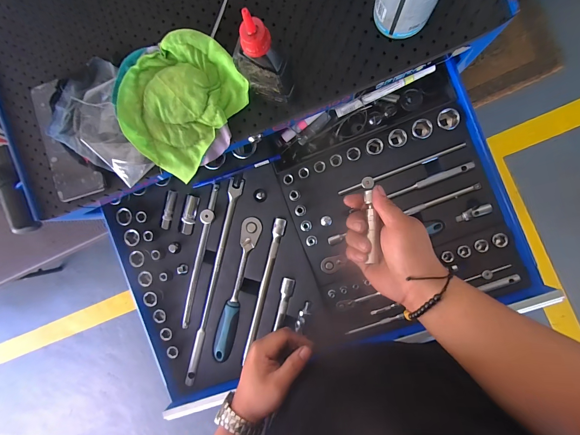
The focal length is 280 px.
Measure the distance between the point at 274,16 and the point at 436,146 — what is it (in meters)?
0.28

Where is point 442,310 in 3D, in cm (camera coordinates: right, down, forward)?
(15.8, 9.6, 28.4)

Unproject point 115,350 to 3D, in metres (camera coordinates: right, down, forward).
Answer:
(-0.982, 0.746, 1.545)

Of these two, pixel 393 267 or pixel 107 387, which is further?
pixel 107 387

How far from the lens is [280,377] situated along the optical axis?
34.4cm

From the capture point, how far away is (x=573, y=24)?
1440 millimetres

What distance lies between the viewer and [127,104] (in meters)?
0.35

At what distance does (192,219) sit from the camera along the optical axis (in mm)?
461

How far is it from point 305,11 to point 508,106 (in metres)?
2.10

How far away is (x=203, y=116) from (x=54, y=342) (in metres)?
1.99

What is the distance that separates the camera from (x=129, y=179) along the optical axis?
0.37m

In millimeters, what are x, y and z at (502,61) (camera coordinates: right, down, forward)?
(925, -677, 1197)

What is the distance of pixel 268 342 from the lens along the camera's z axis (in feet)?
1.23

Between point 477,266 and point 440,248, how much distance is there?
0.191 feet

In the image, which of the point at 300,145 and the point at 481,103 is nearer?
the point at 300,145

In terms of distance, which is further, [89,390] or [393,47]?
[89,390]

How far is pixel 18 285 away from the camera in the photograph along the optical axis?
135.7cm

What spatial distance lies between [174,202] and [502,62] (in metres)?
1.49

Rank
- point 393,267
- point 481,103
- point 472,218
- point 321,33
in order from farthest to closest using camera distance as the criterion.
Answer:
point 481,103, point 472,218, point 321,33, point 393,267

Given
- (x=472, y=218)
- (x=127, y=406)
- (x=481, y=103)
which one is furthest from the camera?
(x=127, y=406)

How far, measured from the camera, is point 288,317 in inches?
17.64

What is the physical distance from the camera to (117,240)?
1.522ft

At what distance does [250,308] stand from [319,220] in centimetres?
18.4
